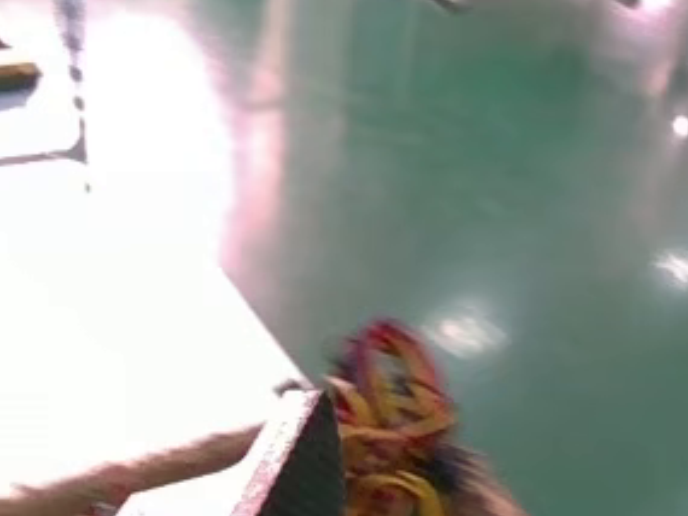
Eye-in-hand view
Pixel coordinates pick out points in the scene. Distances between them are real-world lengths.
The distance of point <418, 235> from point <430, 259> is about 9 centimetres.
Point <549, 83> sits 303 centimetres from the camera.
Relative to the camera, point <223, 145> sits at a depth of 256 centimetres.
